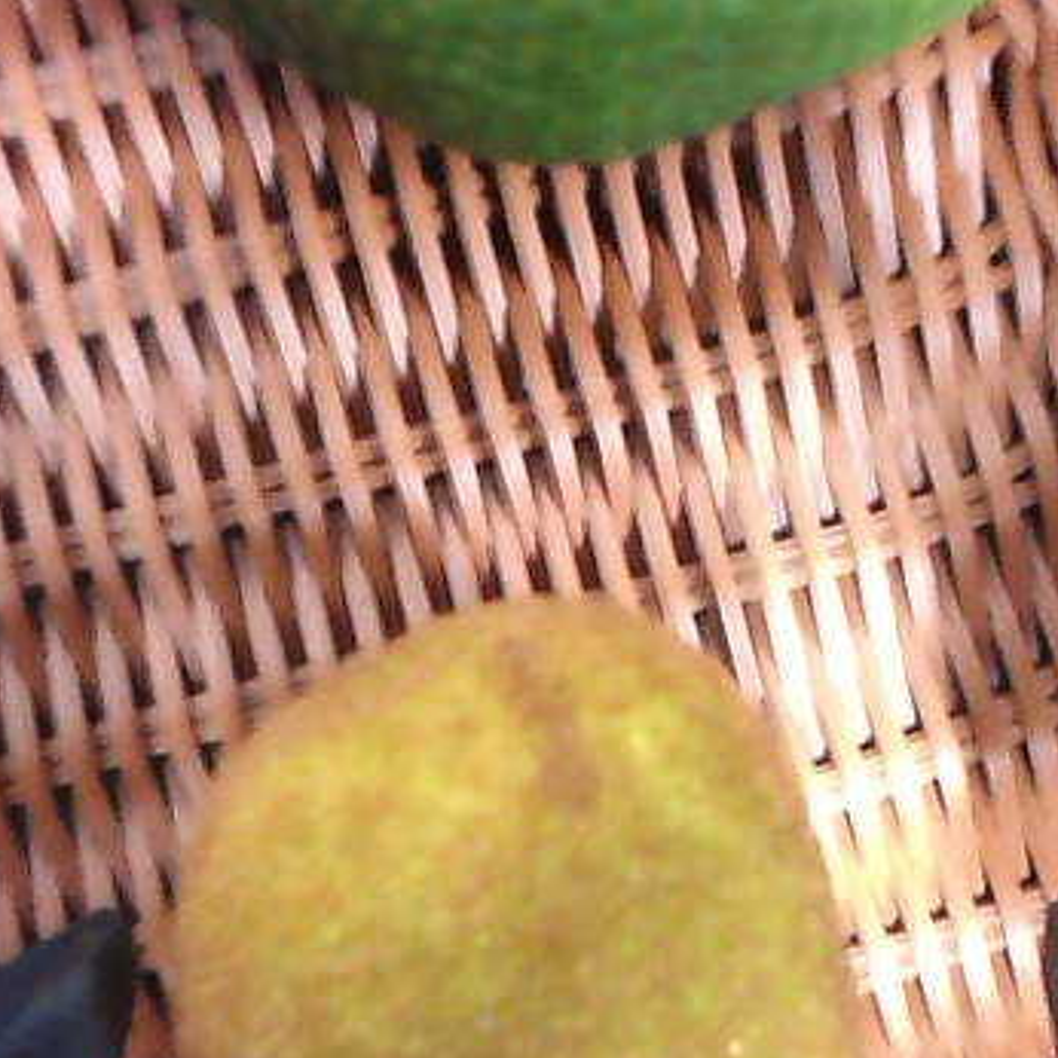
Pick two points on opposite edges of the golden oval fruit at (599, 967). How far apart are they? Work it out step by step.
True size ~ 5.5 cm
Edges: (163, 967), (848, 967)
Apparent size = 848 - 163 = 685 px
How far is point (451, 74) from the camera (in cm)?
11.2
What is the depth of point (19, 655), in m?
0.147
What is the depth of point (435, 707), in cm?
10.3
